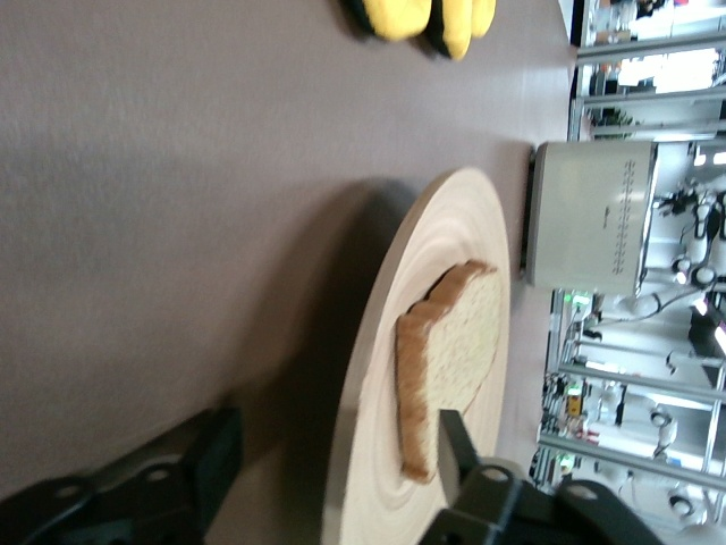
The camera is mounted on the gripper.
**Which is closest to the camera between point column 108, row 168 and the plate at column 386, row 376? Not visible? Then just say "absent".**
Point column 108, row 168

